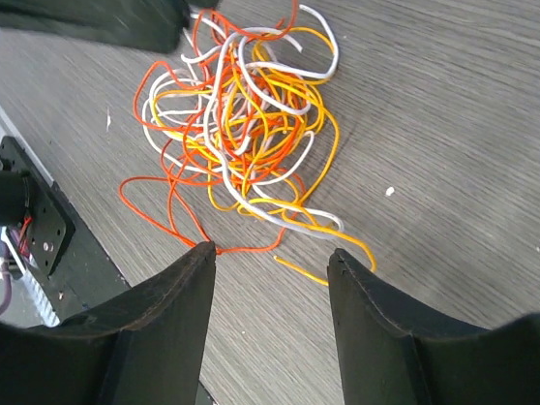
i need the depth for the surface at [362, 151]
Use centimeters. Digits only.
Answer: 21.3
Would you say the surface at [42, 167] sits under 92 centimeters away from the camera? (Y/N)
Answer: Y
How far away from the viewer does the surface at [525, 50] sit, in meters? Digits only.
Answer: 0.169
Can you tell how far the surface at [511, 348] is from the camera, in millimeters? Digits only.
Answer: 38
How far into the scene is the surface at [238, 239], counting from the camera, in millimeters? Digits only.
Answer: 261
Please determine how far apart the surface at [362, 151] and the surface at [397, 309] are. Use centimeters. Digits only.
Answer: 14.1
